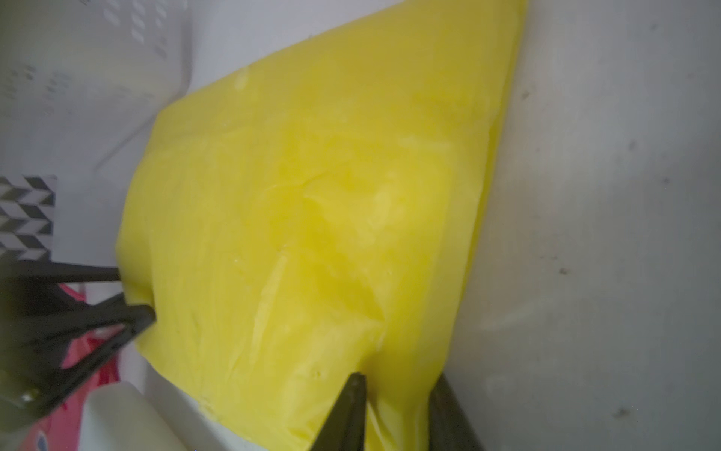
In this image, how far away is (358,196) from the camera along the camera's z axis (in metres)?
0.088

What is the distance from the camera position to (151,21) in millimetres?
196

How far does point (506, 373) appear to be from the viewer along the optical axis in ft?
0.274

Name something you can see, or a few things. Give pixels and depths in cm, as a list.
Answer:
- basket (116, 58): 18.7 cm
- raincoat (331, 195): 9.4 cm

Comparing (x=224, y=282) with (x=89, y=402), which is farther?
(x=89, y=402)

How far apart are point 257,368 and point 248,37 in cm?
18.3

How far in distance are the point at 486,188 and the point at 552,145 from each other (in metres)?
0.022

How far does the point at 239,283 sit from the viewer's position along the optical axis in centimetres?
12.1

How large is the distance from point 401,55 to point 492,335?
9.5cm

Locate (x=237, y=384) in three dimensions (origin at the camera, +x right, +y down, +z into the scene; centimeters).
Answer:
(-6.1, 6.9, 12.0)

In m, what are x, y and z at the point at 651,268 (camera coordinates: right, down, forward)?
(0.077, 0.010, 0.067)

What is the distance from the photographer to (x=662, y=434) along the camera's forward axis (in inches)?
2.57

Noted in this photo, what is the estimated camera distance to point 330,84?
0.335 ft

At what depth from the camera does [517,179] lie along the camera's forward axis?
0.083 metres

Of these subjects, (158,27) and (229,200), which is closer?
(229,200)

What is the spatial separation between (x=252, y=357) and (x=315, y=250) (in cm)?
5.8

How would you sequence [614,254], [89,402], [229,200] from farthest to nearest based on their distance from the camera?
[89,402]
[229,200]
[614,254]

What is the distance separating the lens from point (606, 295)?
0.072m
